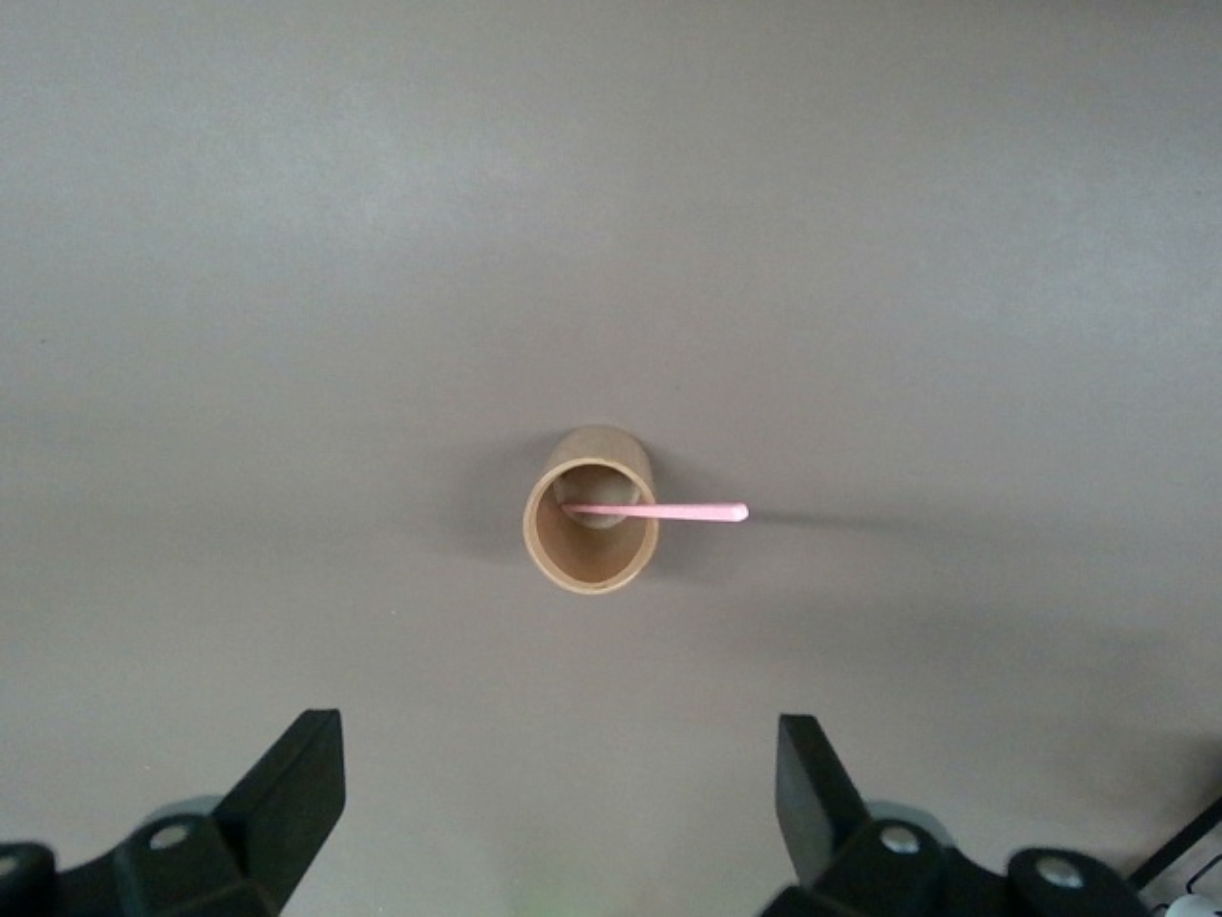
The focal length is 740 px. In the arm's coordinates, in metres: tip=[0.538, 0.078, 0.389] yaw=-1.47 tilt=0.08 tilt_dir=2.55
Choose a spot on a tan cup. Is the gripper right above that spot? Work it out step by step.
Tan cup: at (592, 554)
Going straight down, the gripper lands at: (623, 446)
Error right in the picture ~ -0.019 m
Error up in the picture ~ -0.061 m
Picture right, in the arm's axes = (cos(yaw), sin(yaw)) = (cos(-1.47), sin(-1.47)) = (0.101, -0.995)
Picture up, in the arm's axes = (-sin(yaw), cos(yaw)) = (0.995, 0.101)
Move = error right * picture right + error up * picture up = -0.019 * (0.101, -0.995) + (-0.061) * (0.995, 0.101) = (-0.063, 0.013) m
Goal = tip + move = (0.538, 0.078) + (-0.063, 0.013) = (0.475, 0.091) m
Length of the move = sqrt((-0.063)**2 + 0.013**2) = 0.064 m
Lined up (within 0.02 m)? 0.064 >= 0.02, so no
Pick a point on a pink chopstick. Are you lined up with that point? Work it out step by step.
Pink chopstick: at (642, 511)
Going straight down, the gripper lands at: (623, 446)
Error right in the picture ~ 0.014 m
Error up in the picture ~ -0.019 m
Picture right, in the arm's axes = (cos(yaw), sin(yaw)) = (cos(-1.47), sin(-1.47)) = (0.101, -0.995)
Picture up, in the arm's axes = (-sin(yaw), cos(yaw)) = (0.995, 0.101)
Move = error right * picture right + error up * picture up = 0.014 * (0.101, -0.995) + (-0.019) * (0.995, 0.101) = (-0.017, -0.016) m
Goal = tip + move = (0.538, 0.078) + (-0.017, -0.016) = (0.521, 0.062) m
Length of the move = sqrt((-0.017)**2 + (-0.016)**2) = 0.023 m
Lined up (within 0.02 m)? 0.023 >= 0.02, so no
